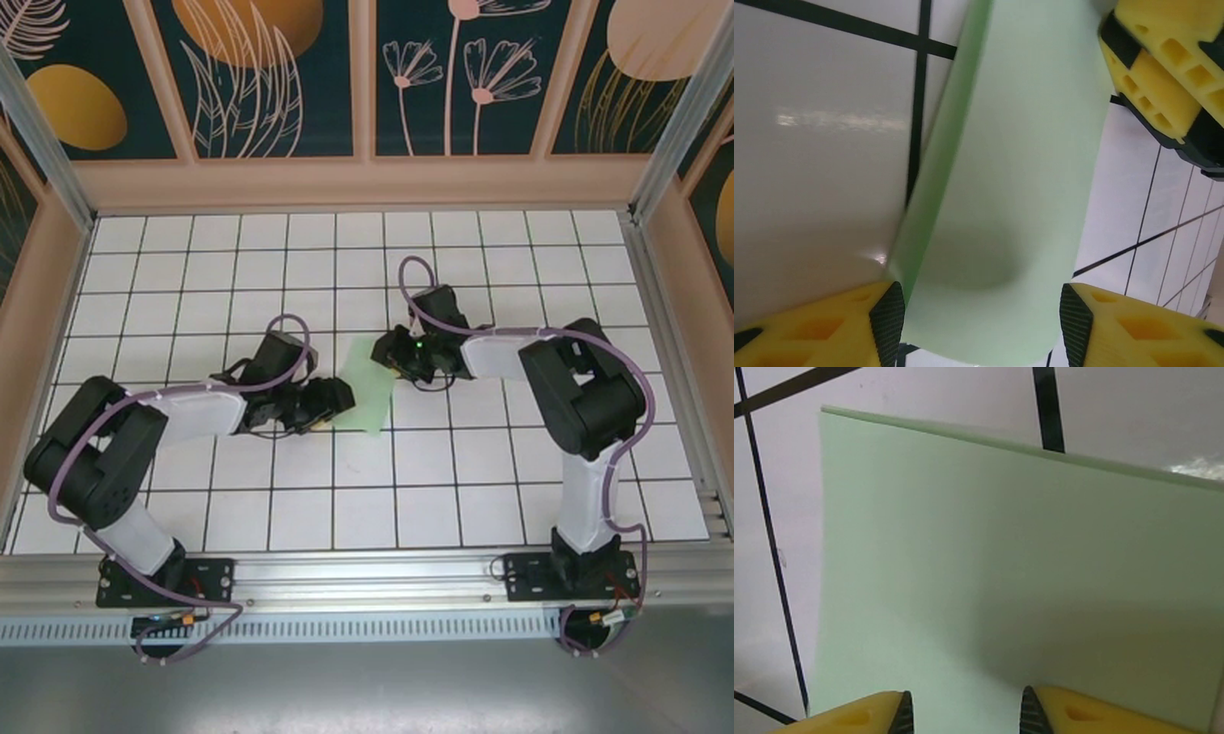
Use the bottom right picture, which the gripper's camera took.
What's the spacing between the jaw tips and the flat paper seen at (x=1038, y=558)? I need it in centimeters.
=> 3.1
